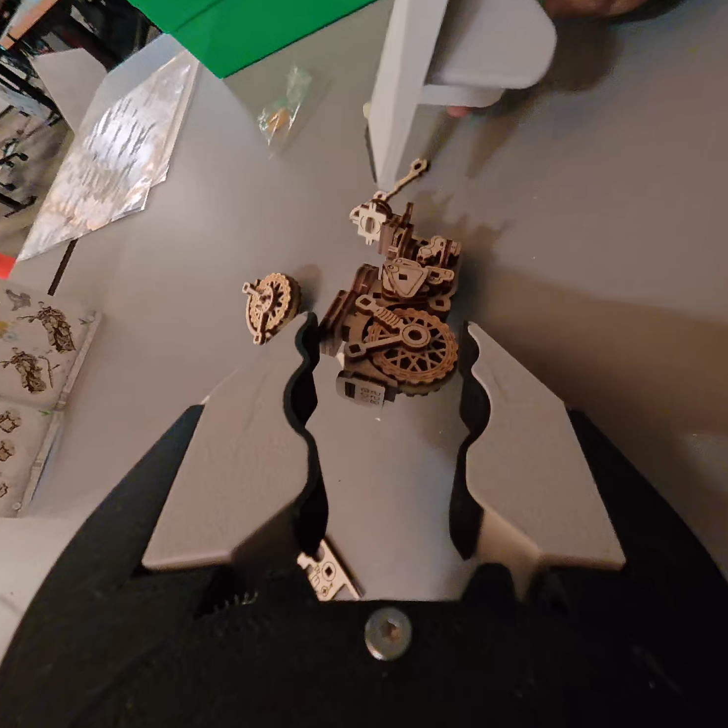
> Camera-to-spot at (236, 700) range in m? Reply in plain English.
The camera is separated from the spot at (236, 700) by 0.046 meters.
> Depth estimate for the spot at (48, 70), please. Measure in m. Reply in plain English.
Along the camera's viewing axis, the spot at (48, 70) is 2.031 meters out.
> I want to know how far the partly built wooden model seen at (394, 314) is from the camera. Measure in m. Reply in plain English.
The distance between the lens and the partly built wooden model seen at (394, 314) is 0.139 meters.
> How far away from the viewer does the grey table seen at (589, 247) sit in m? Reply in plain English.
From the viewpoint of this photo, the grey table seen at (589, 247) is 0.152 meters away.
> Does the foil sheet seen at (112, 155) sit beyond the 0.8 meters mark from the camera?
no
